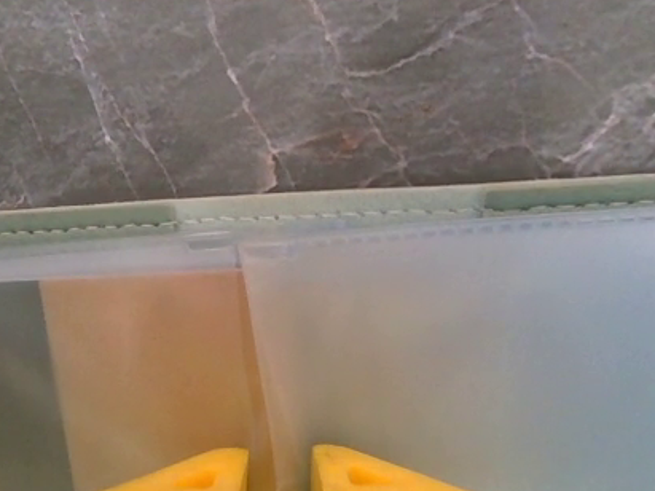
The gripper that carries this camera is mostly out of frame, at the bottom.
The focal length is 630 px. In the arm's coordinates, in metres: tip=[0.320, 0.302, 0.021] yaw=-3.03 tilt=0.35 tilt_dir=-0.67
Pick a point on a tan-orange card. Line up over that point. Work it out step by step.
Tan-orange card: pixel (141, 372)
Where the gripper would land: (284, 473)
Offset right in the picture ≈ -0.020 m
Offset up in the picture ≈ 0.015 m
Picture right, in the arm's axes = (cos(yaw), sin(yaw)) = (cos(-3.03), sin(-3.03)) = (-0.994, -0.111)
Picture up, in the arm's axes = (-sin(yaw), cos(yaw)) = (0.111, -0.994)
Move = offset right × picture right + offset up × picture up = -0.020 × (-0.994, -0.111) + 0.015 × (0.111, -0.994) = (0.022, -0.013) m
Target = tip + move = (0.320, 0.302) + (0.022, -0.013) = (0.342, 0.289) m
Distance to move = √(0.022² + (-0.013)²) = 0.026 m
Already lined up (within 0.02 m)? 0.026 ≥ 0.02, so no
